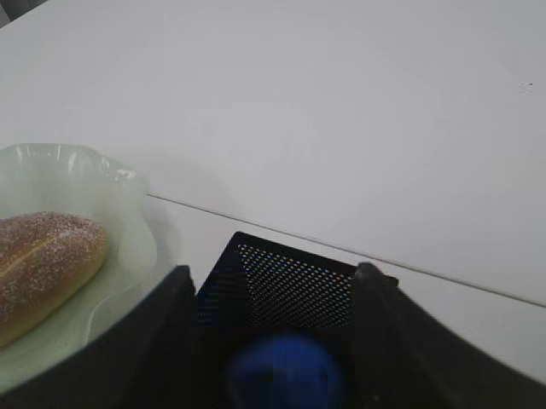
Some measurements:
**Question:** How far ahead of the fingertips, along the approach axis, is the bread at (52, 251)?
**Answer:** 124 mm

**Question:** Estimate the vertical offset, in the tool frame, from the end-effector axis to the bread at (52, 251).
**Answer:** down by 70 mm

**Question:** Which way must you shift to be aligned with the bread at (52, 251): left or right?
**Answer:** left

